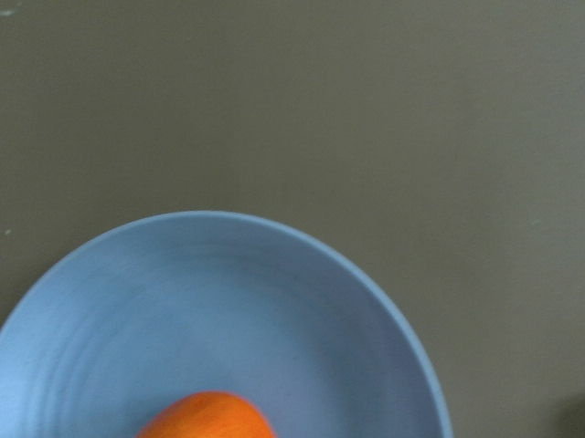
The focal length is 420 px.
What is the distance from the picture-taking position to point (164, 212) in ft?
0.746

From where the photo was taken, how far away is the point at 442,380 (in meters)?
0.203

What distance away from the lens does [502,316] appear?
0.201 metres

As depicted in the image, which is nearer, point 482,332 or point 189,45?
point 482,332

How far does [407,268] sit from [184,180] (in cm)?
12.5

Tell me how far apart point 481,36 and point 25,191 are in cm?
25.9

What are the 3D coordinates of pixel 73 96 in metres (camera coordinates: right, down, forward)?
(-0.124, -0.069, 0.238)

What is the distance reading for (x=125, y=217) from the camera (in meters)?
0.230

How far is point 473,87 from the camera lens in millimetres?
209

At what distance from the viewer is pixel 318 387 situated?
0.678ft

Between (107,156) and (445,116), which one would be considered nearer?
(445,116)

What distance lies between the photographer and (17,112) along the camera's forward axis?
0.796 ft

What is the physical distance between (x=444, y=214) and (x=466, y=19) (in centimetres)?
9.9

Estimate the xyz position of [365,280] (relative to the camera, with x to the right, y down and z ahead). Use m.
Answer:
(0.033, 0.029, 0.194)

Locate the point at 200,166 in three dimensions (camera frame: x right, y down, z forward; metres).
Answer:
(-0.050, -0.027, 0.226)

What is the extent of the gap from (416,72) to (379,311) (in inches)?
4.73

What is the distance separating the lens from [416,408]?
18.9cm

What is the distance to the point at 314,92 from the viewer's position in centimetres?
22.0

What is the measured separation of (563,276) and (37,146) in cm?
28.4

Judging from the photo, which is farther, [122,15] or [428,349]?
[122,15]
